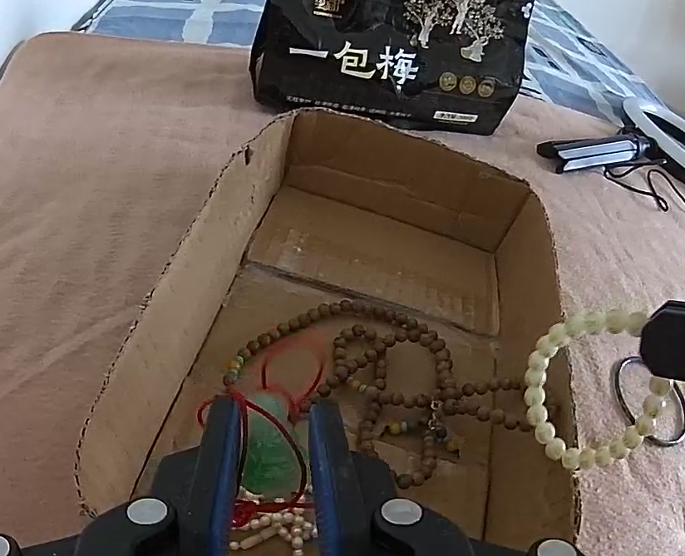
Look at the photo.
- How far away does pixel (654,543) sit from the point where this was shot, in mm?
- Roughly 224 millimeters.
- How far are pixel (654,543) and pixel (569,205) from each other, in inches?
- Roughly 11.4 inches.
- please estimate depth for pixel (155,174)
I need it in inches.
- Roughly 12.7 inches.
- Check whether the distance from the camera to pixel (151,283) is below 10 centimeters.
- No.
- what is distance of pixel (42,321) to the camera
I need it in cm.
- Roughly 22.9 centimeters.
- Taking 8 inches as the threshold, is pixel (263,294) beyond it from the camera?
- Yes.
